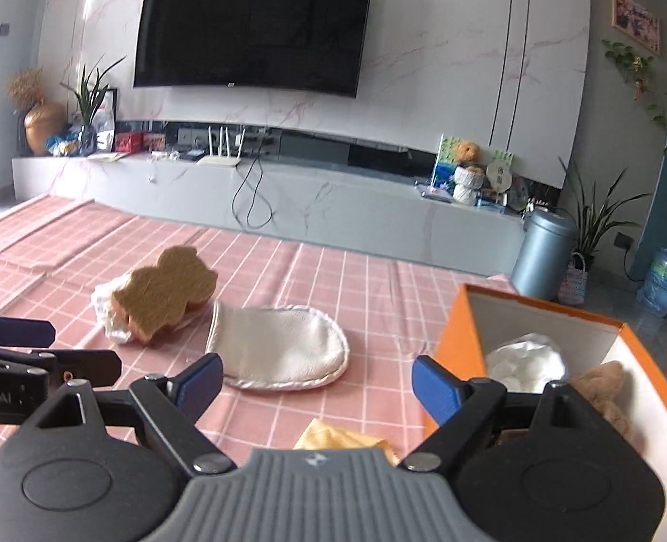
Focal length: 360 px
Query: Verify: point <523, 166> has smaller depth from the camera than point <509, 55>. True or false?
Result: false
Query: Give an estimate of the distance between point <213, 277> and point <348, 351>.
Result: 0.16 m
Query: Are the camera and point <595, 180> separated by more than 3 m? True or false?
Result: false
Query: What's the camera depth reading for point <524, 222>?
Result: 1.43 m
